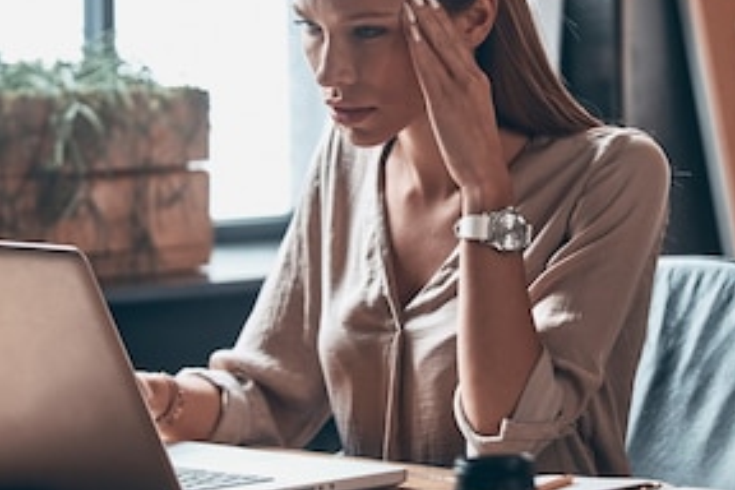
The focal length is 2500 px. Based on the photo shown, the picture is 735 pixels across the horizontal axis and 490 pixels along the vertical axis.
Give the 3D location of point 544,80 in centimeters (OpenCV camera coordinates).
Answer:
(19, -17, 265)

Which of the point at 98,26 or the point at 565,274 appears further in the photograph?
the point at 98,26

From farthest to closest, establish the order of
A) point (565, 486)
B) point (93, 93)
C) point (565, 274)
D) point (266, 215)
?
point (266, 215), point (93, 93), point (565, 274), point (565, 486)

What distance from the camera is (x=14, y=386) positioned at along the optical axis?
2.18 meters

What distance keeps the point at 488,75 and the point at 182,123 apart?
122 centimetres

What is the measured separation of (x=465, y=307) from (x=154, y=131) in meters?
1.41

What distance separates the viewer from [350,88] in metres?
2.54

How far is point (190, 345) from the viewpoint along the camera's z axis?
3.82 m

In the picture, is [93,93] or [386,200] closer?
[386,200]

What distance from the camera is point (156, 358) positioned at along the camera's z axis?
3.78m

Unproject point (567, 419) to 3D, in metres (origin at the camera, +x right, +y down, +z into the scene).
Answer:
(0.20, 0.17, 2.44)

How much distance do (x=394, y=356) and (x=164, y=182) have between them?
1218 millimetres

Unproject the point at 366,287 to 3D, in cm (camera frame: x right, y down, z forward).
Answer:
(0, 5, 268)

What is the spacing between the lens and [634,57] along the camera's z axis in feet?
13.7

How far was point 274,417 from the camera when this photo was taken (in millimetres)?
2759

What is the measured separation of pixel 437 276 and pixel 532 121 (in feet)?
0.63

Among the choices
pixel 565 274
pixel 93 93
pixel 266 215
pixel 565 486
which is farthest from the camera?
pixel 266 215

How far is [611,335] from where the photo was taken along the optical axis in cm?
248

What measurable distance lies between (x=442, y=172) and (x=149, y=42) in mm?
1664

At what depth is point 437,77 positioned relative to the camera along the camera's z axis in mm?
2488

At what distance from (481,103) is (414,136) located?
0.69 feet

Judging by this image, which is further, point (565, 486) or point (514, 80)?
point (514, 80)

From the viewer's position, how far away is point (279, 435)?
2760 millimetres
